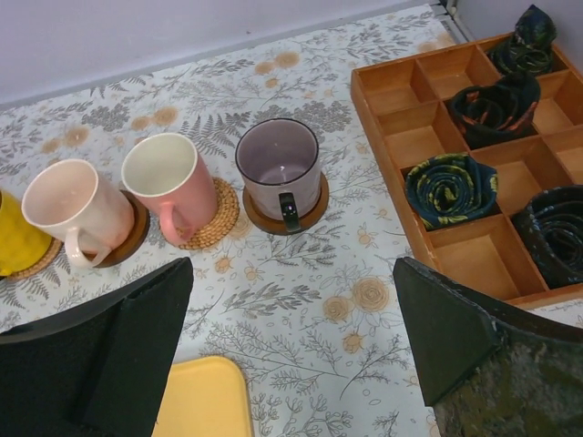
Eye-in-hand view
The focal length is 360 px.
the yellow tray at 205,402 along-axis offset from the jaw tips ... 0.7 centimetres
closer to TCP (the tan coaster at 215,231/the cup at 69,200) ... the tan coaster
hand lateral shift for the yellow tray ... left: 8.9 centimetres
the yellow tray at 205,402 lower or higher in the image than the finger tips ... lower
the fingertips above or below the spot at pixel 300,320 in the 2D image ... above
